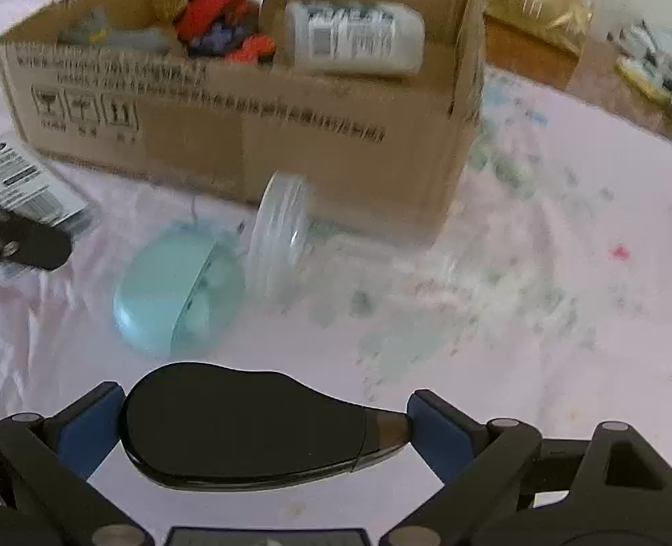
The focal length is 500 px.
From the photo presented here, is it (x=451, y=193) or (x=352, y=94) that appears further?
(x=451, y=193)

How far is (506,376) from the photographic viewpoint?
0.21 meters

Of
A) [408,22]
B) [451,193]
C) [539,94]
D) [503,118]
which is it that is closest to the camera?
[451,193]

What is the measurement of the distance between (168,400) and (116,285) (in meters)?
0.11

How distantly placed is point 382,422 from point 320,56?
0.774 ft

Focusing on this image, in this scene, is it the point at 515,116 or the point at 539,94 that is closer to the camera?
the point at 515,116

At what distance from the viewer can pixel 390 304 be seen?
0.755 feet

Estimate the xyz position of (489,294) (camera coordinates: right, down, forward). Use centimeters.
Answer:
(7.7, 1.0, 24.3)

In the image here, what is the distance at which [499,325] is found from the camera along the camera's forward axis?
231 mm

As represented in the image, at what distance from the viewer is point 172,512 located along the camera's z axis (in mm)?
158

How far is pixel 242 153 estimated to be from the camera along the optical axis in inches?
8.91

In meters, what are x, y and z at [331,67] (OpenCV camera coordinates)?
(0.000, -0.130, 0.301)

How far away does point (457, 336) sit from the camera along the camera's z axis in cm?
22.5

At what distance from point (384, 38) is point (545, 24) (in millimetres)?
293

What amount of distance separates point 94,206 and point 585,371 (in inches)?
10.40

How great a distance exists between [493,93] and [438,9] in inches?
3.34

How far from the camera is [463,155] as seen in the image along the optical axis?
7.89 inches

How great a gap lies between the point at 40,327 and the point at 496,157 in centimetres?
28.6

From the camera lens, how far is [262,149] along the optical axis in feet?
0.73

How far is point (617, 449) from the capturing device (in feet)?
0.27

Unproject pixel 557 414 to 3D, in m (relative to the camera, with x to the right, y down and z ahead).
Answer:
(0.102, 0.063, 0.206)

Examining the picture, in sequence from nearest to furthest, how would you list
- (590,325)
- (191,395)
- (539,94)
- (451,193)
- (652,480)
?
(652,480) < (191,395) < (451,193) < (590,325) < (539,94)

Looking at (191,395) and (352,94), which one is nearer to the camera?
(191,395)
